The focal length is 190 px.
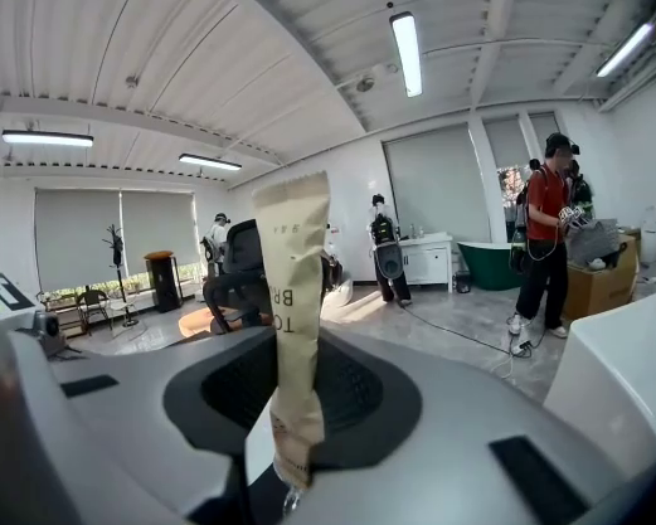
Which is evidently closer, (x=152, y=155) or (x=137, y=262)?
(x=152, y=155)

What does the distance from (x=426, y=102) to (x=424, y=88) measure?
383 millimetres

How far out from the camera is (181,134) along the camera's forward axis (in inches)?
71.18

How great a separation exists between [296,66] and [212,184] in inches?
158.51

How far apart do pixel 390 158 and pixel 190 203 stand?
15.639 feet

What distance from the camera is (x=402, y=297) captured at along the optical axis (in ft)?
8.191

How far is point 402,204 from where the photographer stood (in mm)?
3174

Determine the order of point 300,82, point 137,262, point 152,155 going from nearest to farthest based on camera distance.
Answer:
point 300,82 → point 152,155 → point 137,262

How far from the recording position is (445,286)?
112.87 inches

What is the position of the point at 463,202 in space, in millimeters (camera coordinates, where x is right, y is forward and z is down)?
(2277, 2765, -922)

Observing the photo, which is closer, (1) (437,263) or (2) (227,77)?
(2) (227,77)

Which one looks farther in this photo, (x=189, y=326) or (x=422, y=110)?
(x=422, y=110)

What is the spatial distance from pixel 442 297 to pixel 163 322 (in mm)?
4339

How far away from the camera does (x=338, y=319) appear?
95.83 inches

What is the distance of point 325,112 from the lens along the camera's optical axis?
7.633 feet

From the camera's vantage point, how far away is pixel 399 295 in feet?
8.195

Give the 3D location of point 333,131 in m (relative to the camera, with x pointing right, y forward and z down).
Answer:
(0.147, 2.927, -2.316)

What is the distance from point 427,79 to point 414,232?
2.299m

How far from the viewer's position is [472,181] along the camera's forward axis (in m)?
2.635

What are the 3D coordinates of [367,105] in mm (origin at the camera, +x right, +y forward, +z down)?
(666, 2301, -2330)

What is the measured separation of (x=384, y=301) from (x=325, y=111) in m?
2.928

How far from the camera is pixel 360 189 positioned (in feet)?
10.969

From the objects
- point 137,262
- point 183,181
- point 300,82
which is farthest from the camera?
point 183,181
